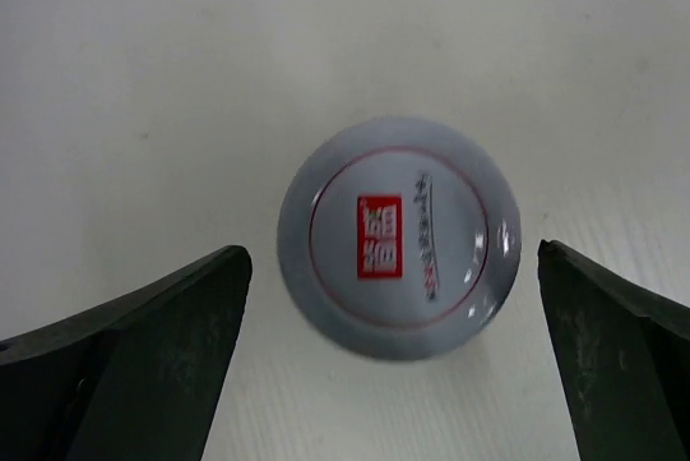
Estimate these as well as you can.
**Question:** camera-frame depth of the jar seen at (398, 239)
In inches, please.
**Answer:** 4.8 in

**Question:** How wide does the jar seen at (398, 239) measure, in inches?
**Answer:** 2.3 in

